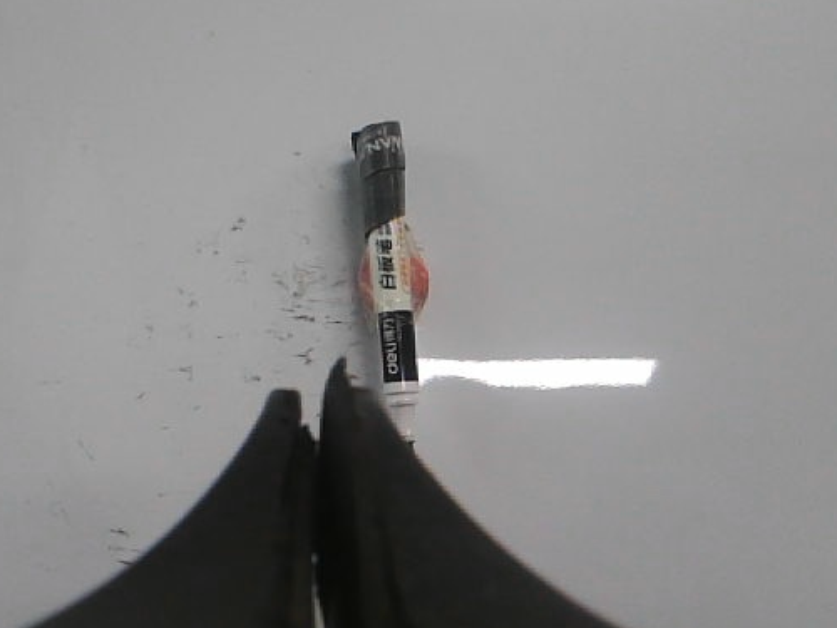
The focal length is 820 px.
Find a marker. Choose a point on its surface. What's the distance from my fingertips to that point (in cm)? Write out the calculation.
Where the fingertips would meet: pixel (323, 498), depth ≈ 11.6 cm
Marker: pixel (394, 277), depth ≈ 32.8 cm
Ahead = object depth − fingertip depth = 32.8 − 11.6 = 21.2 cm
Right of the fingertips ≈ 2.8 cm
Down from the fingertips ≈ -2.8 cm
Distance = √(ahead² + right² + down²) = √(21.2² + 2.8² + (-2.8)²) = 21.6 cm
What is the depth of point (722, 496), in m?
0.336
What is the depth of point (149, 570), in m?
0.068
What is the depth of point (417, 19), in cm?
37.4
